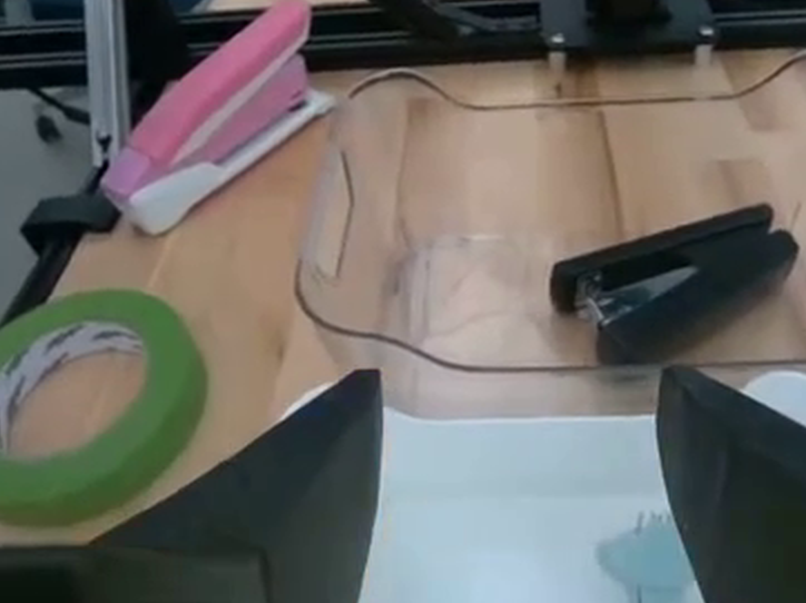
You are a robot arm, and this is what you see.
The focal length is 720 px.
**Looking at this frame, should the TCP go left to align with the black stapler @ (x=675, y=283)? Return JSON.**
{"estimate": false}

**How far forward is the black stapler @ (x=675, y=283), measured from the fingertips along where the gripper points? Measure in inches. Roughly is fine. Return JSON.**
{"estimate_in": 9}

